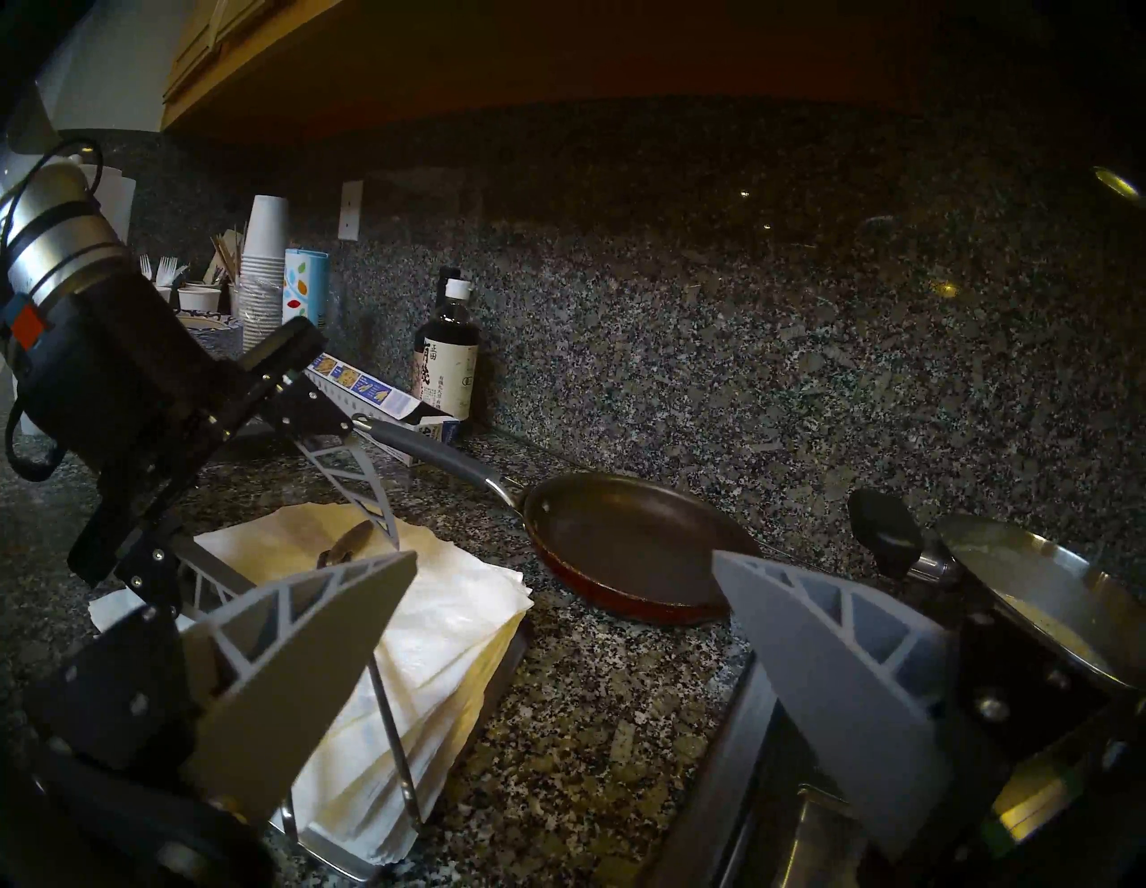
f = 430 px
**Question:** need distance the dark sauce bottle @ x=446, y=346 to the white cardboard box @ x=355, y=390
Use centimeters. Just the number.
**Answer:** 12.3

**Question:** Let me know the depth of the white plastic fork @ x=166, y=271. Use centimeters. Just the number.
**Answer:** 80.0

